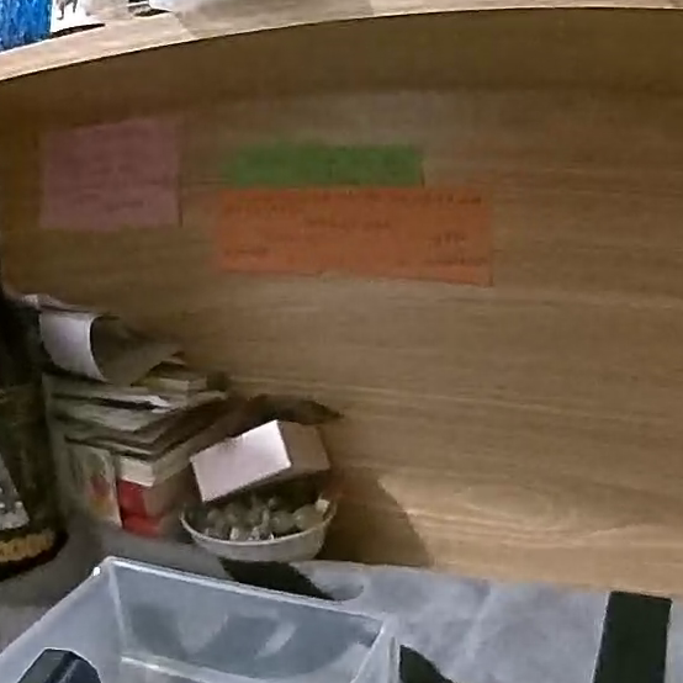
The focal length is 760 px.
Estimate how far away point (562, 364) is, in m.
0.489
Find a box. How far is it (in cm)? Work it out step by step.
Location: (282, 449)
Edge pixels: (193, 475), (321, 440)
Size in pixels = √((321 - 193)² + (475 - 440)²) = 133 px
Real size ≈ 9.2 cm
Depth = focal length × real size / size in pixels = 760 × 9.2 / 133 = 52.6 cm
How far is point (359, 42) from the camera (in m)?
0.300
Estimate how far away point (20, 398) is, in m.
0.419
